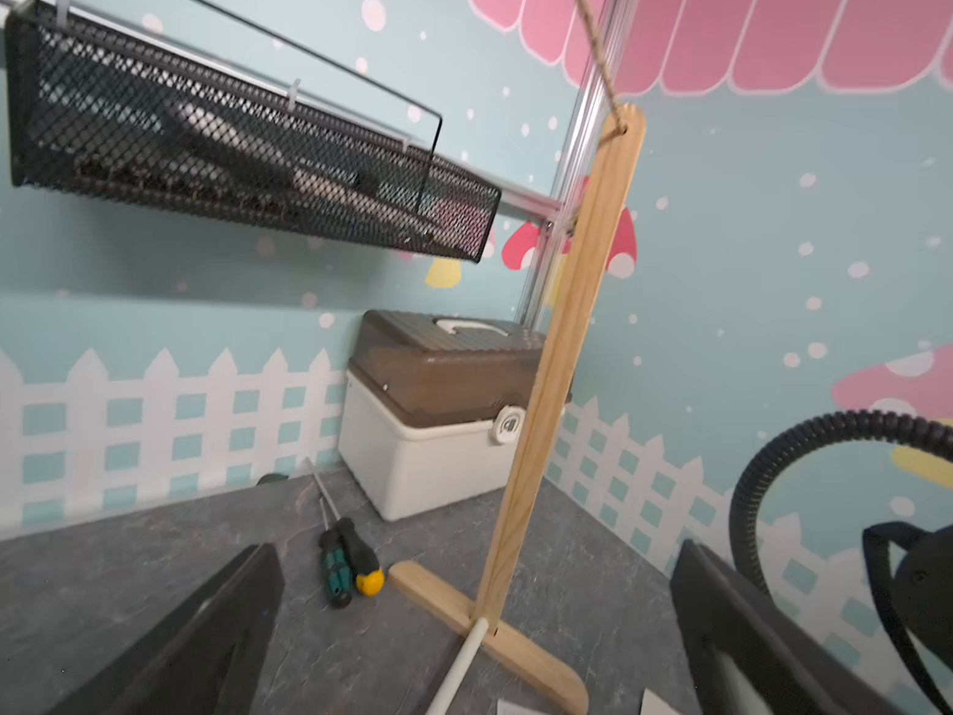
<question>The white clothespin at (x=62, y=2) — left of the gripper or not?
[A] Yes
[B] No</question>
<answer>[A] Yes</answer>
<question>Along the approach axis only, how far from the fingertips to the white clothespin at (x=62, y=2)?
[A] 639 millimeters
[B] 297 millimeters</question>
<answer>[B] 297 millimeters</answer>
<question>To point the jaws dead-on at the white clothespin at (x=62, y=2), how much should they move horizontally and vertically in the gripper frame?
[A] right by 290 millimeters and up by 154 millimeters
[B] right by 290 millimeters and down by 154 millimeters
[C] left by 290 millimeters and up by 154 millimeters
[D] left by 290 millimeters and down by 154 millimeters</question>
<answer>[C] left by 290 millimeters and up by 154 millimeters</answer>
